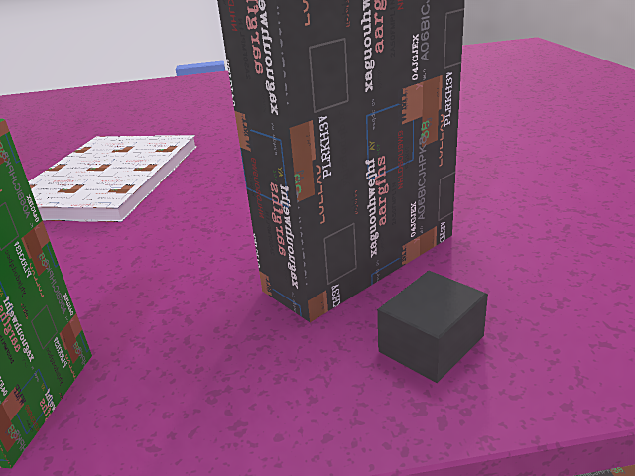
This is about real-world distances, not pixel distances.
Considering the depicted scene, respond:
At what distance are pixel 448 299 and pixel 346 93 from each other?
145mm

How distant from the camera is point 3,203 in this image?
29.6 centimetres

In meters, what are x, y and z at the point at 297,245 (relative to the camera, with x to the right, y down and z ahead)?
(-0.014, 0.005, 0.367)

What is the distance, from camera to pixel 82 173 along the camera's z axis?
2.113ft

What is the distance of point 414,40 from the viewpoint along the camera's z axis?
36.9 cm

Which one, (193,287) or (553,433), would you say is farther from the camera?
(193,287)

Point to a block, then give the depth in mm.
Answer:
(432,324), 327 mm

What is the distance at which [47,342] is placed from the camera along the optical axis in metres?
0.333

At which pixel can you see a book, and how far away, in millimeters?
(107, 177), 627 millimeters

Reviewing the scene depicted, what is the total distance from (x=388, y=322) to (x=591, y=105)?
59.4cm

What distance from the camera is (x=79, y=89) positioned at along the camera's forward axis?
108.8cm

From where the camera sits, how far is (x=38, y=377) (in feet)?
1.066

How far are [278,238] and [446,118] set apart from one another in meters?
0.162

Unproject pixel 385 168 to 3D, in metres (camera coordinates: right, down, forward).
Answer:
(0.049, -0.050, 0.393)

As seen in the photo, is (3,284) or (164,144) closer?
(3,284)

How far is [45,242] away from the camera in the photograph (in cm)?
33.1

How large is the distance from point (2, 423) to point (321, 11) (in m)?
0.287

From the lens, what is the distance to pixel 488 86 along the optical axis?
88.7 centimetres

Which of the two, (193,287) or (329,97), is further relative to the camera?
(193,287)
